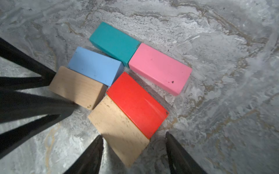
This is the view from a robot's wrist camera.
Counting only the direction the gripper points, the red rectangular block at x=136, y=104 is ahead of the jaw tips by 1.3 cm.
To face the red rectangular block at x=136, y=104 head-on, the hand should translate 0.1 cm right and 3.1 cm up.
